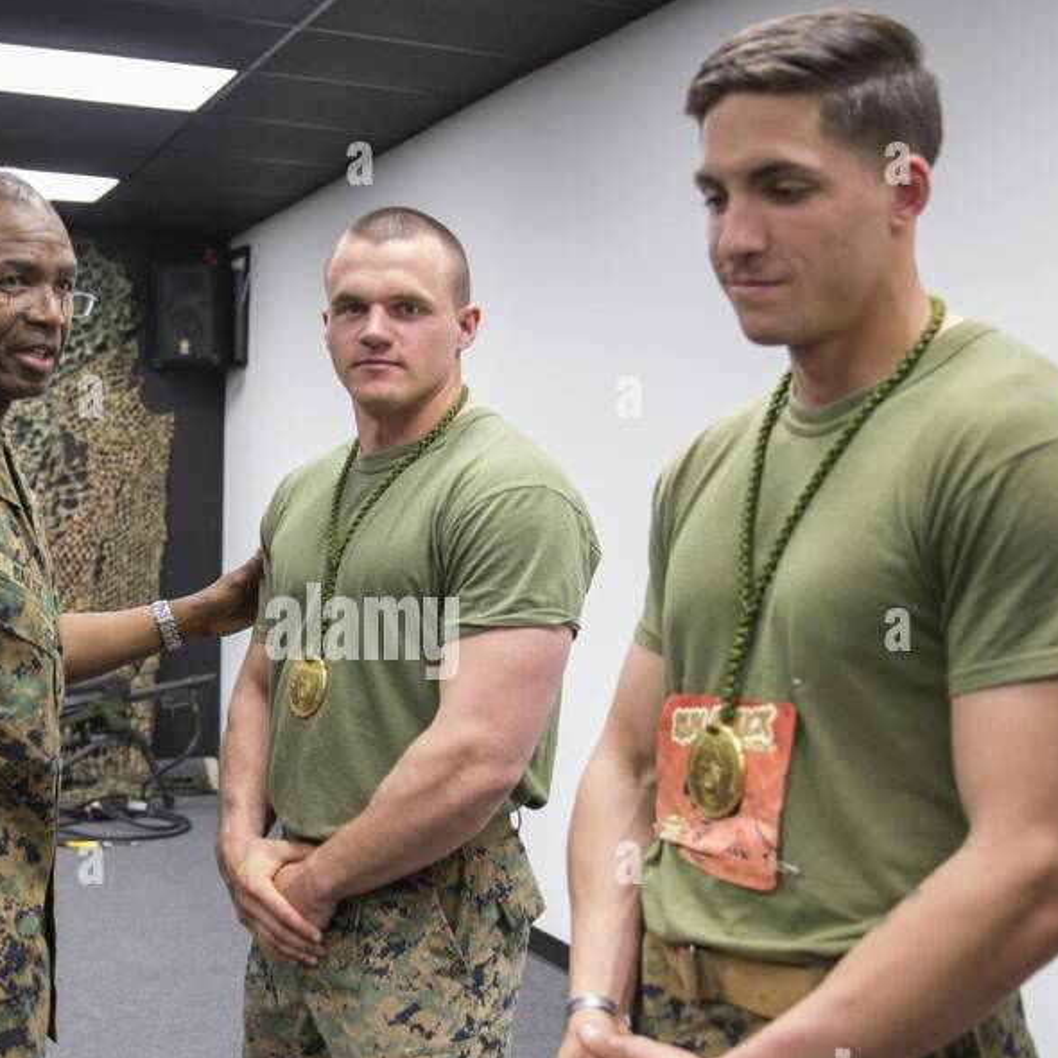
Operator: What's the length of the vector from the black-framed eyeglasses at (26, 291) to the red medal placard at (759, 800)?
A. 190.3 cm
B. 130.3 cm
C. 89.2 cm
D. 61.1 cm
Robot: C. 89.2 cm
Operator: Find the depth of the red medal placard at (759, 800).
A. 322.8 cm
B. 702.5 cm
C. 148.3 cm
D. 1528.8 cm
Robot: C. 148.3 cm
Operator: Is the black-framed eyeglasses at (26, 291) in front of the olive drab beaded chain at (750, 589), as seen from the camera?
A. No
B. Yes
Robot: A. No
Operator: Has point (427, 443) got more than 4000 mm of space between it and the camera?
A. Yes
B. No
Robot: B. No
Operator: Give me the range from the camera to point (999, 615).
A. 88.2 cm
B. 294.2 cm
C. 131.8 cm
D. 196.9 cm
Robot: C. 131.8 cm
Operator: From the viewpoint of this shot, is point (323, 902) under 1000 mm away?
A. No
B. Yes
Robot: A. No
